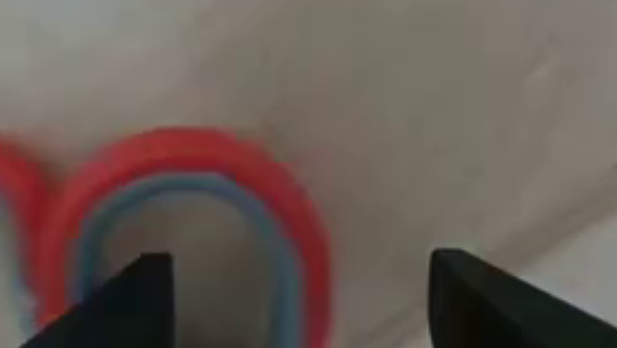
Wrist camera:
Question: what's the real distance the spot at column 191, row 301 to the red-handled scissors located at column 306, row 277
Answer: around 0.019 metres

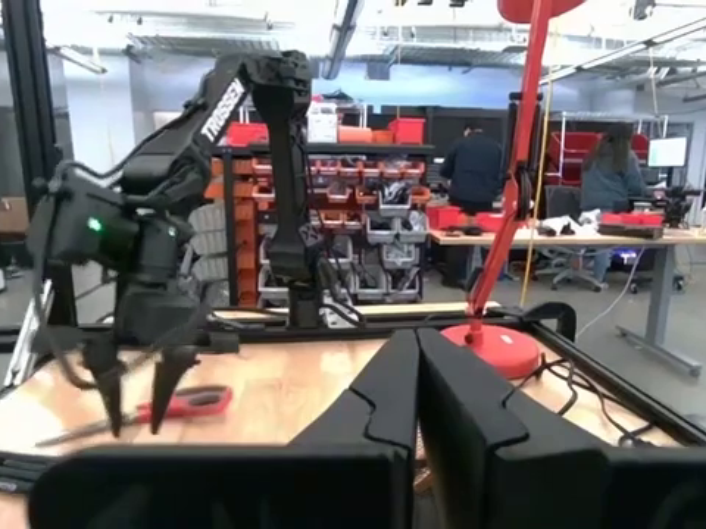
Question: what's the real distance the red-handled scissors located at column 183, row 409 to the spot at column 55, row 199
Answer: around 0.258 metres

